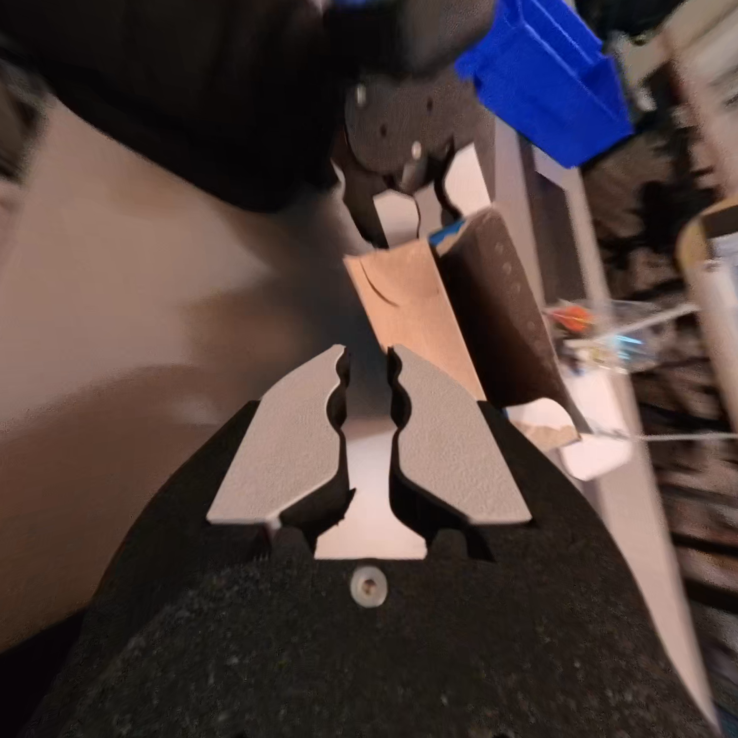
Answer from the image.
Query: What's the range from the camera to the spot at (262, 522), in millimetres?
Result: The spot at (262, 522) has a depth from the camera of 63 mm.
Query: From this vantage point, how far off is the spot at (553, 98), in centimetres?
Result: The spot at (553, 98) is at a depth of 50 cm.
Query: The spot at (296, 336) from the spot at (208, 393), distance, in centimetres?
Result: The segment joining the spot at (296, 336) and the spot at (208, 393) has a length of 8 cm.
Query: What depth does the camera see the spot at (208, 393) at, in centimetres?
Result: The z-distance from the camera to the spot at (208, 393) is 23 cm.
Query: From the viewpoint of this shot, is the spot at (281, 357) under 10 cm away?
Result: no
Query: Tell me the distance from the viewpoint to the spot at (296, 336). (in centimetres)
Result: From the viewpoint of this photo, the spot at (296, 336) is 27 cm away.
